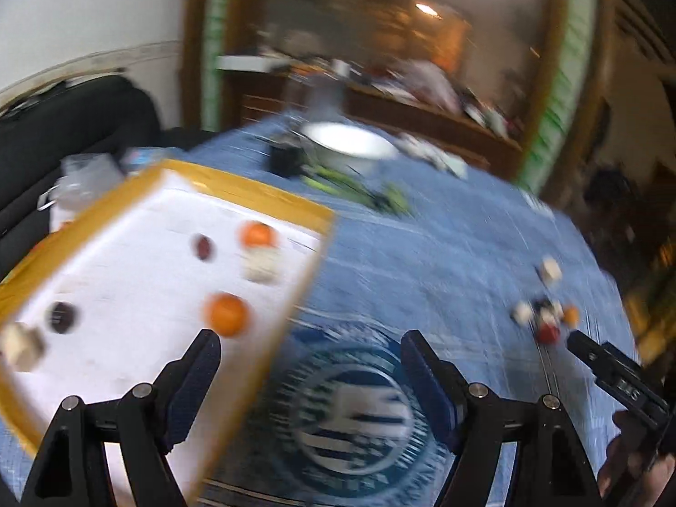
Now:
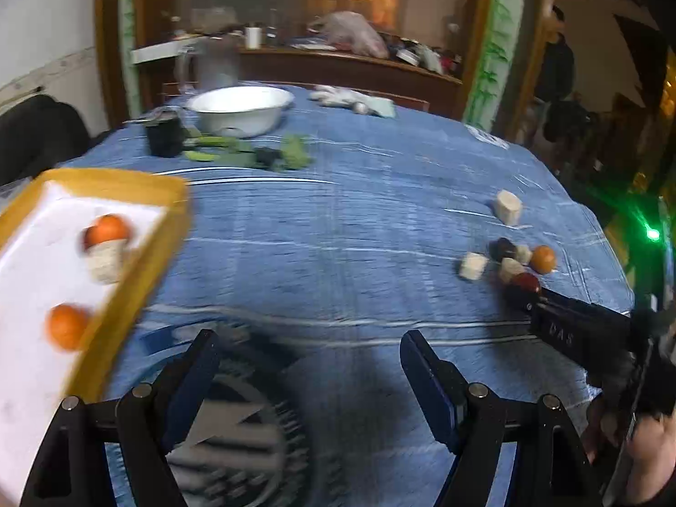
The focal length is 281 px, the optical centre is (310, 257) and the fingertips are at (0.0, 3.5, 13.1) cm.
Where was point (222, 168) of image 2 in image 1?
[342, 201]
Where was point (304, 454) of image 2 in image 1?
[423, 428]
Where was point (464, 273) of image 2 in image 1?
[516, 319]
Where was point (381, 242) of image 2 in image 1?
[463, 286]
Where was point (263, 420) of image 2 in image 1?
[401, 401]
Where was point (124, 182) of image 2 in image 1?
[265, 195]
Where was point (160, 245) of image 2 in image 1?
[315, 260]
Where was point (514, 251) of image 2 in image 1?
[550, 307]
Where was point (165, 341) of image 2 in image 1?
[319, 336]
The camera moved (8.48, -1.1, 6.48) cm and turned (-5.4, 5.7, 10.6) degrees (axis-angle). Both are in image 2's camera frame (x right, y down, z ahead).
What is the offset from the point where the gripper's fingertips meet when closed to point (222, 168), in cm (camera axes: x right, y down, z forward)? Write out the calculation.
In image 1: (342, 201)
Lens distortion: too large to triangulate
Estimated depth ~ 25.3 cm
Right of the camera ~ -8.5 cm
Down from the camera ~ -8.7 cm
From the fingertips = (right, down, depth) - fingertips = (-8.5, -8.7, 25.3) - (0.0, 3.5, 13.1) = (-8.5, -12.2, 12.2) cm
Between the fingers? no
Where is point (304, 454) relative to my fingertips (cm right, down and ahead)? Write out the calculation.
In image 1: (423, 428)
Lens distortion: too large to triangulate
Estimated depth ~ 12.0 cm
Right of the camera ~ -0.3 cm
Down from the camera ~ 10.2 cm
From the fingertips = (right, down, depth) - fingertips = (-0.3, 10.2, 12.0) - (0.0, 3.5, 13.1) = (-0.3, 6.7, -1.1) cm
Between the fingers? no
